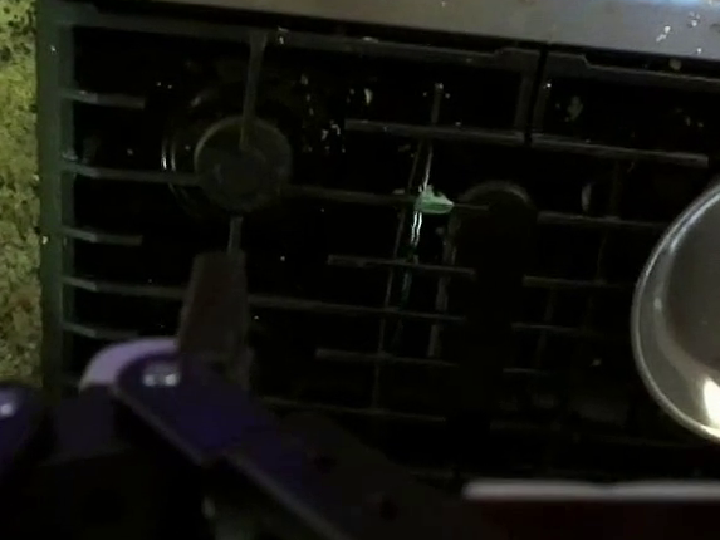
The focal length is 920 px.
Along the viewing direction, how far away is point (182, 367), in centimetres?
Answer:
11.4
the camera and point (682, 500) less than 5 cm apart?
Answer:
no
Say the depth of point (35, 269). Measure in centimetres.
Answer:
77.6
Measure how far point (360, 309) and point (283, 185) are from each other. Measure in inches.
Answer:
4.8
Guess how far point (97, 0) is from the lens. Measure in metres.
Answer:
0.654
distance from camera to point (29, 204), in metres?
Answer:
0.747
